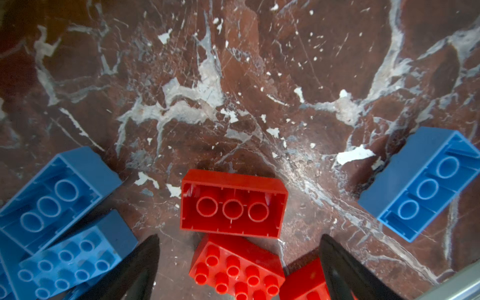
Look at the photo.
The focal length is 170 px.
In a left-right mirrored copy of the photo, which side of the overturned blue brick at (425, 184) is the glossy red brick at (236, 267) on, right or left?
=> right
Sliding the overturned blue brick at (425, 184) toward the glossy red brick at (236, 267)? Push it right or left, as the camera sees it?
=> left
